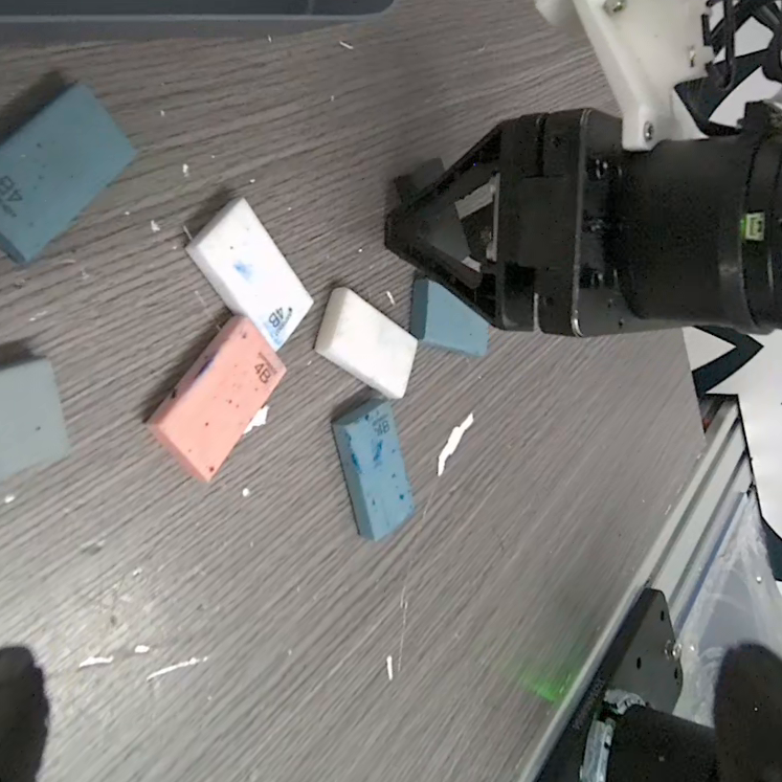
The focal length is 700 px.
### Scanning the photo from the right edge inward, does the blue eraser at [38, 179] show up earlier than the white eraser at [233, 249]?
No.

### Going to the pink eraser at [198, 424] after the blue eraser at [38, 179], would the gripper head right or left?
Right.

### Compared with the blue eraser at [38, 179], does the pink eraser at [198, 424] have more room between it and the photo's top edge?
Yes.

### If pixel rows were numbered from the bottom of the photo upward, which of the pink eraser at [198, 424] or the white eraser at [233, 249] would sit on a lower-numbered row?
The pink eraser.

